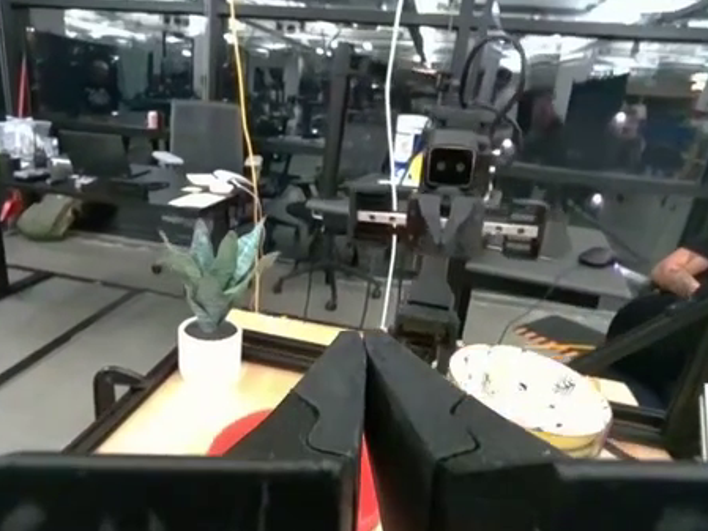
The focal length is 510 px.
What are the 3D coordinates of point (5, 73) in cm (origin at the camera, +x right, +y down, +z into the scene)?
(-296.5, -164.3, 402.4)

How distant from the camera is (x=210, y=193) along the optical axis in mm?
2510

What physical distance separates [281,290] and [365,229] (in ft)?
10.452

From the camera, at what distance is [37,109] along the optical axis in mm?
4198

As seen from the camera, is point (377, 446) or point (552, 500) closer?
point (552, 500)

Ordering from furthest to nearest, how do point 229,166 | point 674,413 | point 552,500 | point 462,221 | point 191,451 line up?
point 229,166
point 674,413
point 191,451
point 462,221
point 552,500

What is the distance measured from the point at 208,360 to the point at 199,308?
8.1cm

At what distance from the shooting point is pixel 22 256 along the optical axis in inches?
145.45

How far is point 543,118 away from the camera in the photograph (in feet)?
12.241

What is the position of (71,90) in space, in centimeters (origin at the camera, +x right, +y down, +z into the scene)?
(-242.0, -150.5, 412.3)

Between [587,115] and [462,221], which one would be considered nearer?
[462,221]

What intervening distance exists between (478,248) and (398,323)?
0.927 ft

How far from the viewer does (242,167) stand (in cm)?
360.7

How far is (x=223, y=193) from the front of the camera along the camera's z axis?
8.239ft

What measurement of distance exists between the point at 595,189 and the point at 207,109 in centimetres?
282.5

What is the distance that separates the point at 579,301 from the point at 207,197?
1703 mm

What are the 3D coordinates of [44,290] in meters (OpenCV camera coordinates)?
(-2.000, 0.163, 3.096)

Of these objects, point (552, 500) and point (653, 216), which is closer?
point (552, 500)

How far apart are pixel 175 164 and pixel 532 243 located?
3300 mm

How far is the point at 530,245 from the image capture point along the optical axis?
0.515 m

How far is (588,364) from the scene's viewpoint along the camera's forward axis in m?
0.759

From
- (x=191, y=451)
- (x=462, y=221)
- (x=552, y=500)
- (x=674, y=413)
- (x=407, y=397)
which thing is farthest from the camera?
(x=674, y=413)

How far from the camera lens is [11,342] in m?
2.457
